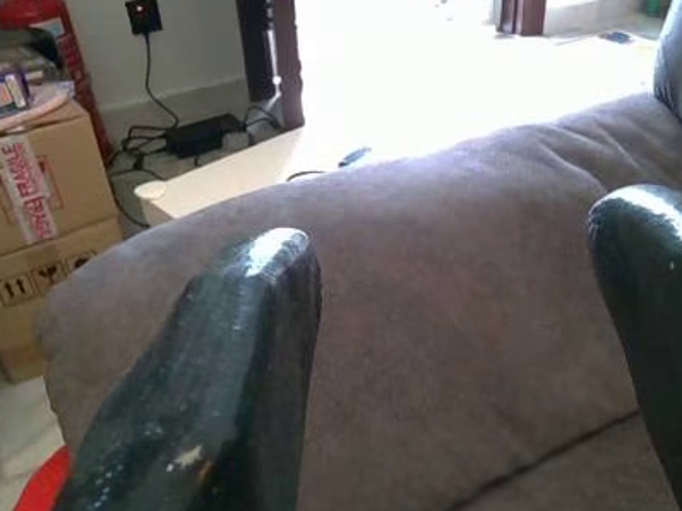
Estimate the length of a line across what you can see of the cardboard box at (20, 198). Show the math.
True size ≈ 16.7 cm
Edges: (0, 136), (35, 242)
Size in pixels = √((35 − 0)² + (242 − 136)²) = 112 px
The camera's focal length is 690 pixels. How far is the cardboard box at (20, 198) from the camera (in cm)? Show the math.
Distance = focal length × true size ÷ size in pixels = 690 × 16.7 ÷ 112 = 102.9 cm
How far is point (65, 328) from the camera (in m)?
0.43
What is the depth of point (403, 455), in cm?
42.3
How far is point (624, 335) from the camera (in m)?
0.10
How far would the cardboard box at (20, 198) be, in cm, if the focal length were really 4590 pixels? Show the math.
Distance = focal length × true size ÷ size in pixels = 4590 × 16.7 ÷ 112 = 684.4 cm
